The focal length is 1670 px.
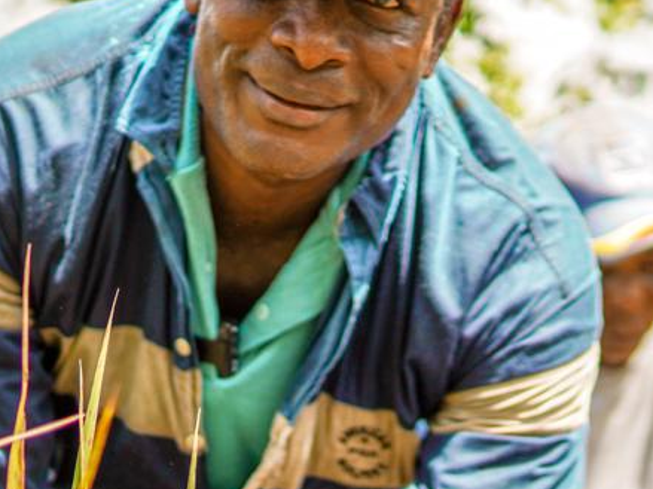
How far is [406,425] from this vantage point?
234cm

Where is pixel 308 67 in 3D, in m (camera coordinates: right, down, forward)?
(-0.02, -0.21, 2.02)

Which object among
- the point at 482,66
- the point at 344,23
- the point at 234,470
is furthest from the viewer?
the point at 482,66

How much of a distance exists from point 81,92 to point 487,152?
1.80ft

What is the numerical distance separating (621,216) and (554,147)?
305 millimetres

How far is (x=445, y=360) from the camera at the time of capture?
2208 mm

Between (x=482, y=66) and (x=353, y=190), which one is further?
(x=482, y=66)

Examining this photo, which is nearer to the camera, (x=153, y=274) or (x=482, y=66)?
(x=153, y=274)

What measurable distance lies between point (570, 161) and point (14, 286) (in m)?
1.48

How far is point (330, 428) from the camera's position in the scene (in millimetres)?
2355

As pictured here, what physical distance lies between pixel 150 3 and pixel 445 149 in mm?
453

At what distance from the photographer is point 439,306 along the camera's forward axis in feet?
7.08

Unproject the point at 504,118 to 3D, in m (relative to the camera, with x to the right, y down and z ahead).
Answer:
(0.26, -0.18, 2.39)

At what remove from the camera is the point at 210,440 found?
2365mm

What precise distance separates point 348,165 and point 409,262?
152 millimetres

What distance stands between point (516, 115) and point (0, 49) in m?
3.40

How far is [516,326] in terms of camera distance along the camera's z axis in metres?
2.17

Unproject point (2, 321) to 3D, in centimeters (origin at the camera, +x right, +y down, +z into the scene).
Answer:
(-40, 10, 211)

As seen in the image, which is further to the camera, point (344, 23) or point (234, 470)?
point (234, 470)

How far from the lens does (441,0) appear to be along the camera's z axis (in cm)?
208

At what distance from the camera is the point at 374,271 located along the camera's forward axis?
2199 mm

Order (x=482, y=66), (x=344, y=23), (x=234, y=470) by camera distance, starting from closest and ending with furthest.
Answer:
1. (x=344, y=23)
2. (x=234, y=470)
3. (x=482, y=66)

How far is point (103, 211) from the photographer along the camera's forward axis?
215 centimetres
